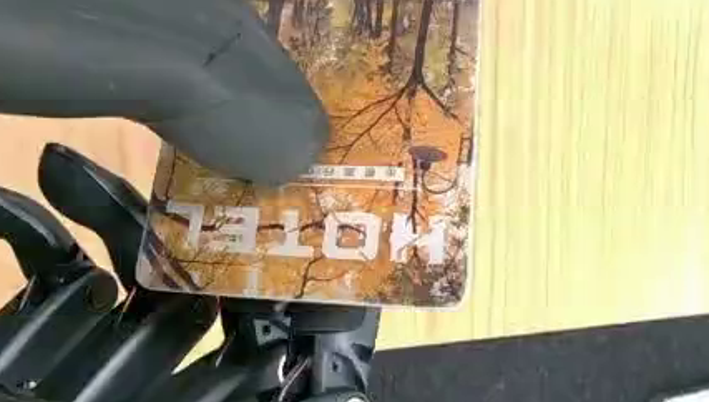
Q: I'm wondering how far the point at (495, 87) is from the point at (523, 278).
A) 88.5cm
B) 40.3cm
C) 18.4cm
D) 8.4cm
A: D) 8.4cm
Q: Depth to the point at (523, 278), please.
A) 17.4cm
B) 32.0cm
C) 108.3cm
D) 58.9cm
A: B) 32.0cm
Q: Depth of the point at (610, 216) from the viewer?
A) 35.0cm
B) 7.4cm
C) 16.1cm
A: A) 35.0cm
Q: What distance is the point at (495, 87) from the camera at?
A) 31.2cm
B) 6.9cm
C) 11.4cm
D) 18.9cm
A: A) 31.2cm
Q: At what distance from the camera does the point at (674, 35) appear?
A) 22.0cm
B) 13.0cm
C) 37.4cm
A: C) 37.4cm
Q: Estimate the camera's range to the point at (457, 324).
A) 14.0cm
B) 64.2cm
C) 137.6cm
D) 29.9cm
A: D) 29.9cm
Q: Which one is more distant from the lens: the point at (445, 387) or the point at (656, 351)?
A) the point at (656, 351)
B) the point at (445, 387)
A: A) the point at (656, 351)
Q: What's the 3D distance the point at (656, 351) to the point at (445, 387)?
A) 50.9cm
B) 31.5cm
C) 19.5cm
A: A) 50.9cm
